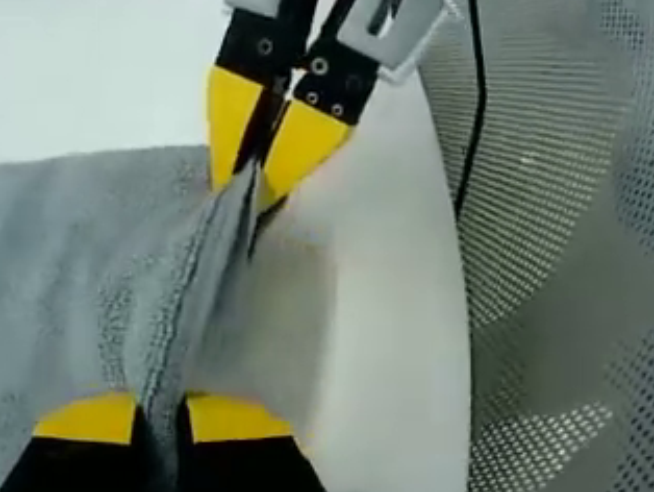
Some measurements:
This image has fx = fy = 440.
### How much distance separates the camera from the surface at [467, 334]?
approximately 18.4 cm

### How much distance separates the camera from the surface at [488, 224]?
approximately 21.6 cm

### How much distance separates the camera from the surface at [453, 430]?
approximately 16.1 cm

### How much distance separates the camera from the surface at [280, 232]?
approximately 20.8 cm

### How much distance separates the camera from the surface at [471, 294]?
approximately 19.9 cm

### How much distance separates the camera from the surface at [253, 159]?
approximately 15.7 cm

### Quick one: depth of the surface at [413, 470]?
approximately 15.2 cm

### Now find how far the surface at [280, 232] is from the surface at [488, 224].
approximately 10.7 cm

